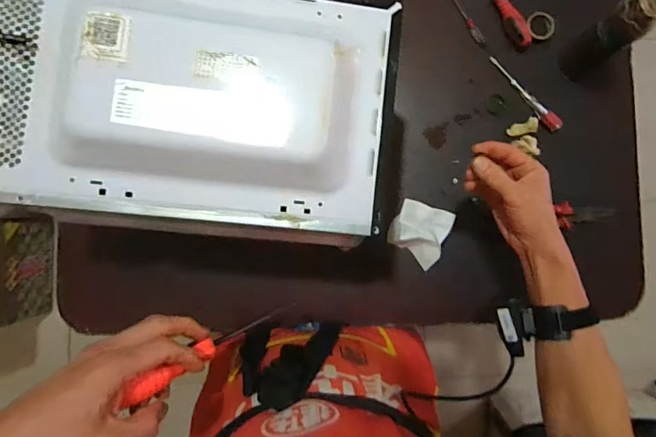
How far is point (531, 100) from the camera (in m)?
0.695
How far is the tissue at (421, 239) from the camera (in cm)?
66.4
